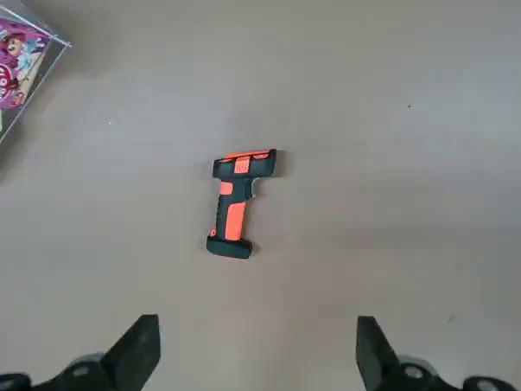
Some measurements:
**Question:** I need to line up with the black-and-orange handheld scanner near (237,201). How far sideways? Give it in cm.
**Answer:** 6.6 centimetres left

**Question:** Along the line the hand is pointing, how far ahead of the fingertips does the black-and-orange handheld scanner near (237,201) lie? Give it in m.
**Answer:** 0.405 metres

